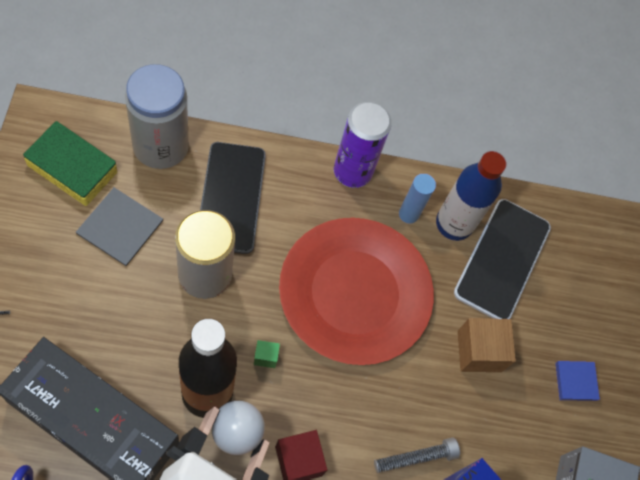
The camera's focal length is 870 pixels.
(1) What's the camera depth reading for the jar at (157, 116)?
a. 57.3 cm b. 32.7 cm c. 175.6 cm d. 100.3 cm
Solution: d.
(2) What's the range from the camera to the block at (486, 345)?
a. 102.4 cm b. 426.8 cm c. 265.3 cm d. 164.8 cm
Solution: a.
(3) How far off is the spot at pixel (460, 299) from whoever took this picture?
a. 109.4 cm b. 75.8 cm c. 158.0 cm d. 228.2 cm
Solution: a.
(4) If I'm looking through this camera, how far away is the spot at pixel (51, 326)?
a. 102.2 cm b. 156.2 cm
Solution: a.
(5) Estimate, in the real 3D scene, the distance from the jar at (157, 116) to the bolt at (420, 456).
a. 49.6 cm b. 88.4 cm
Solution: a.
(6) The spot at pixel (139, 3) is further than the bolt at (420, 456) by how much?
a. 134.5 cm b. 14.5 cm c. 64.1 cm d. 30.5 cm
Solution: a.
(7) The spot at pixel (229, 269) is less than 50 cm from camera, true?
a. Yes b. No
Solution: b.
